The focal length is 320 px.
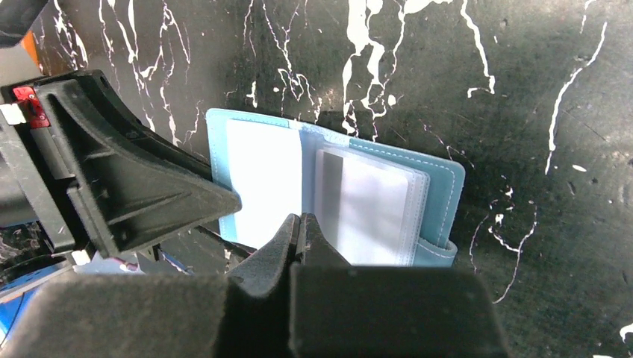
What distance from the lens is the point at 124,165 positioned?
0.181 metres

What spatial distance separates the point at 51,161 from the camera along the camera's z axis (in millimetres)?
167

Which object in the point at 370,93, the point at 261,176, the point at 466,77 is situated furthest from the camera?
the point at 261,176

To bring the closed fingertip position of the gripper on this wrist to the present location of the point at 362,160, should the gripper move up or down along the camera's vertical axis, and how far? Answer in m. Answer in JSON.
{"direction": "up", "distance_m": 0.029}

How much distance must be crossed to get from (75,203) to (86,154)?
0.096 feet

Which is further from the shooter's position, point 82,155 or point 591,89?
point 82,155

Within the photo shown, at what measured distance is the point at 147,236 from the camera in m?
0.204

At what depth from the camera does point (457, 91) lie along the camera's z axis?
13.7cm

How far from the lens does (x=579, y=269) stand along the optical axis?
0.134 metres

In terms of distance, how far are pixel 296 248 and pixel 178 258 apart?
298 mm

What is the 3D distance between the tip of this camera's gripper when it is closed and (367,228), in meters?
0.050

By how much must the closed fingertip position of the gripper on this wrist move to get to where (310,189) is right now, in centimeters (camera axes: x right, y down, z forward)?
(0.4, -1.4, 4.6)

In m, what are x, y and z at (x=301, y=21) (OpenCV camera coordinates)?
(-0.008, -0.083, 0.167)

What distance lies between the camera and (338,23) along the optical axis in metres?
0.156

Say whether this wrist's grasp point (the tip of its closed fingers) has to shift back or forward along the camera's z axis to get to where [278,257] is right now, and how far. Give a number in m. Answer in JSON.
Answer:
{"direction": "back", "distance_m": 0.058}

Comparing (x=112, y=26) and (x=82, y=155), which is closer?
(x=82, y=155)

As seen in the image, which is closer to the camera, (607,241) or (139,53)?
(607,241)

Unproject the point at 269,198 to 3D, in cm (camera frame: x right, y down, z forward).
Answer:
(-3.1, 1.1, 21.0)

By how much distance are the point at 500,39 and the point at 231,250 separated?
0.819 feet

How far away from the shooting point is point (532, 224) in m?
0.138

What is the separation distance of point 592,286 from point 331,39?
0.524 feet

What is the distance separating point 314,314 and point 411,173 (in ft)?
0.436

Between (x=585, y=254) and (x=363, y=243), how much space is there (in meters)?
0.101

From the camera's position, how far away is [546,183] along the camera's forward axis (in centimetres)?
13.0

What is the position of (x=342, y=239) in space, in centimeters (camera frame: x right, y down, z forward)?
(1.6, 3.5, 19.7)

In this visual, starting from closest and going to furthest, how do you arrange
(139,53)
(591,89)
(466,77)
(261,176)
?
(591,89) → (466,77) → (261,176) → (139,53)

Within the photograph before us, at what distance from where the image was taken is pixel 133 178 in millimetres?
186
